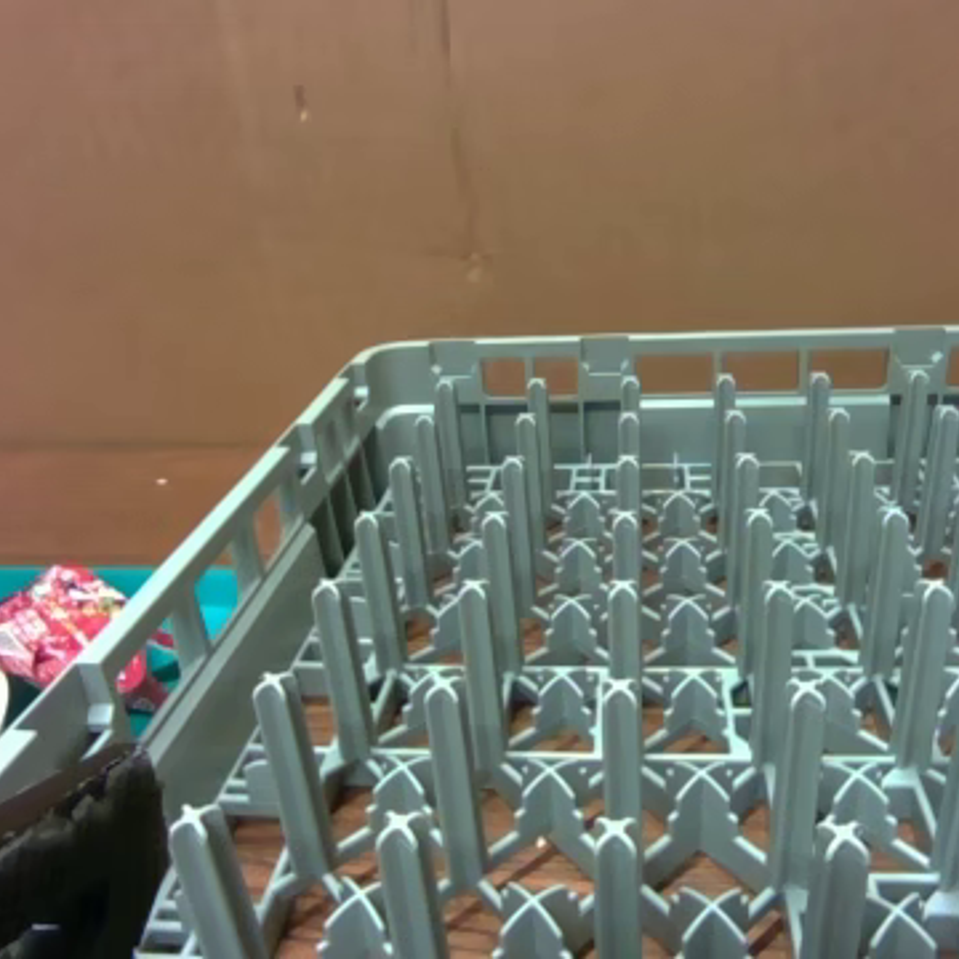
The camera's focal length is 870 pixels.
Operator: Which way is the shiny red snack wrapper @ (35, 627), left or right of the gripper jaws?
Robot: left
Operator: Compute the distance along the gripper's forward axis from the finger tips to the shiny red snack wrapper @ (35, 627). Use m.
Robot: 0.267m
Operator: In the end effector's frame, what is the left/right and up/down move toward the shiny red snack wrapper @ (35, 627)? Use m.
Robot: left: 0.256m and down: 0.164m
